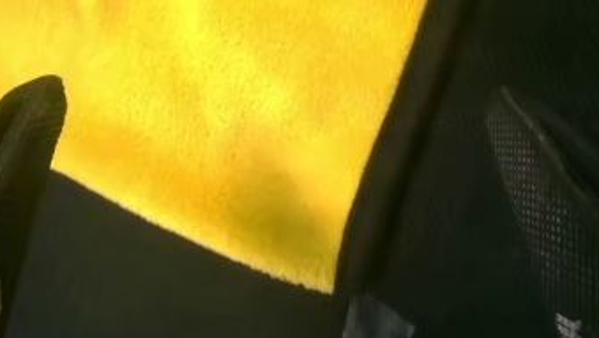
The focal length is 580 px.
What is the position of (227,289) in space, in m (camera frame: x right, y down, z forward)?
(-0.025, 0.040, 0.195)

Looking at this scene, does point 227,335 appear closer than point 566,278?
No

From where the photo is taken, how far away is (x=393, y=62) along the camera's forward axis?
157 mm

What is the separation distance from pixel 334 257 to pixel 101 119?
0.287 feet

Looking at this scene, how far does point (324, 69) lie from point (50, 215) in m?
0.121

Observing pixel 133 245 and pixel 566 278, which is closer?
pixel 566 278

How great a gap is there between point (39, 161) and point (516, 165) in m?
0.092

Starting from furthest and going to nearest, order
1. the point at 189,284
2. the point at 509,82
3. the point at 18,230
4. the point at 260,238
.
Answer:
the point at 189,284, the point at 260,238, the point at 509,82, the point at 18,230

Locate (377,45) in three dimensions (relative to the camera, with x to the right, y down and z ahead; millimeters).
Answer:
(20, -33, 156)

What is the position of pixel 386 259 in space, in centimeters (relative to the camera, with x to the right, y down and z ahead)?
(2.5, 2.6, 17.6)

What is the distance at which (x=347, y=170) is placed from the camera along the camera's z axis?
0.548 ft

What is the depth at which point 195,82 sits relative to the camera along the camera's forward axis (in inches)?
6.82

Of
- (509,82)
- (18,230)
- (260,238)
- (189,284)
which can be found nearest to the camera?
(18,230)

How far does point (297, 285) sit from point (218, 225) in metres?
0.032

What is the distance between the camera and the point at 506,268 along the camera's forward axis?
0.167 metres

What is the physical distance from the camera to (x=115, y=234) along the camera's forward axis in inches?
7.99

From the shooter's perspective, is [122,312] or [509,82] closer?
[509,82]

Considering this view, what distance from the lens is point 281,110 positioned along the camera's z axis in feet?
0.551

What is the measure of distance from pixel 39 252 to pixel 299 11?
0.455 feet

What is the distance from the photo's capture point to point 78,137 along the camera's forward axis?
187mm

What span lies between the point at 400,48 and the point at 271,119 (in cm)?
4.2

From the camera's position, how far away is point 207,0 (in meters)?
0.166

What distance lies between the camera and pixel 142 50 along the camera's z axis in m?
0.175
